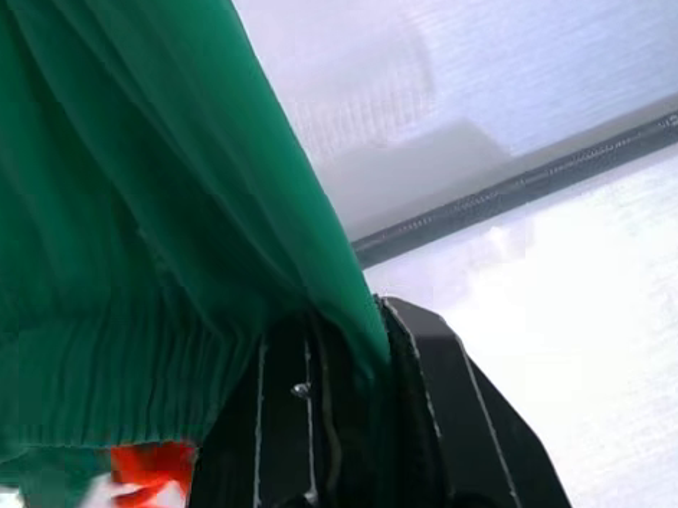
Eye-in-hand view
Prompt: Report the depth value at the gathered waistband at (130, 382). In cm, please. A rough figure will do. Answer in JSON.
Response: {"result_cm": 10}

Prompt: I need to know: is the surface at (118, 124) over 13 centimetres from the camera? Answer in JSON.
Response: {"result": false}

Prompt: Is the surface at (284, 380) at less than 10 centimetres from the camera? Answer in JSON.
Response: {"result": true}

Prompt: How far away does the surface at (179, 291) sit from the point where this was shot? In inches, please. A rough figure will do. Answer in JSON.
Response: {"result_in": 4}

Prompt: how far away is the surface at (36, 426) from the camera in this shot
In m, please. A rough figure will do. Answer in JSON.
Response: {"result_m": 0.10}

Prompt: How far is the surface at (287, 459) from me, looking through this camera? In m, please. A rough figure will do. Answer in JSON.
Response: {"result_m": 0.06}

